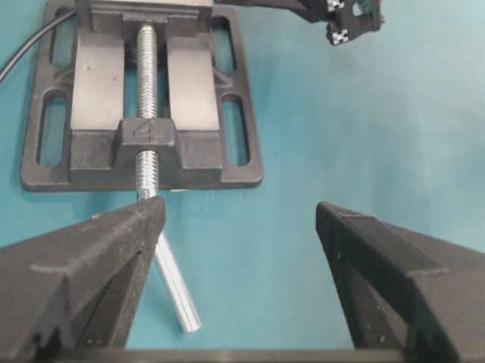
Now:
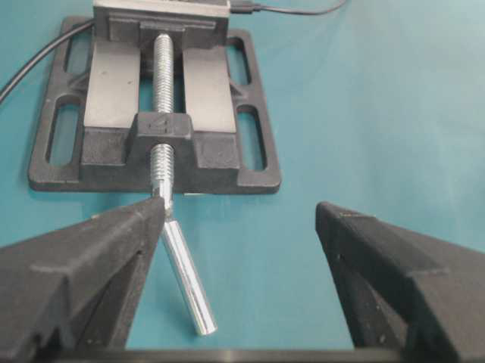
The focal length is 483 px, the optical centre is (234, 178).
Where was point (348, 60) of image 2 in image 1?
hidden
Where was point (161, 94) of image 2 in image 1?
[145, 96]
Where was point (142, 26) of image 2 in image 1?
[124, 18]
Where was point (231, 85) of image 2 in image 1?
[215, 75]
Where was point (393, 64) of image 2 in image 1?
[380, 41]
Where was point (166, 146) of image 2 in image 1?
[150, 153]
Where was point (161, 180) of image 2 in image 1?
[146, 190]
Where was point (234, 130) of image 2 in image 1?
[217, 127]
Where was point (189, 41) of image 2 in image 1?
[173, 30]
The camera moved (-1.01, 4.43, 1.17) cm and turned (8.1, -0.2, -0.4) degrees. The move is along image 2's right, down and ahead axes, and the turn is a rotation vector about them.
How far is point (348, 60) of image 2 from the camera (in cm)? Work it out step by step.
Match in image 1: hidden, so can't triangulate
Depth by eye ≈ 44.5 cm
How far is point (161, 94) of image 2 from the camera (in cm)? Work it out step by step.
Match in image 1: (145, 96)
Lens distortion: small
Corrected for the turn = (145, 96) rotated by (-8.1, 0.2, 0.4) degrees = (148, 164)
Shift in y = 164 - 94 = 70 px
Pixels from centre = 164 - 178 = -14 px
Depth = (focal length * move down - pixels from centre * move ahead) / shift = (483 * 4.43 - (-14) * 1.17) / 70 = (2139.69 - (-16.38)) / 70 = 2156.07 / 70 = 30.8 cm
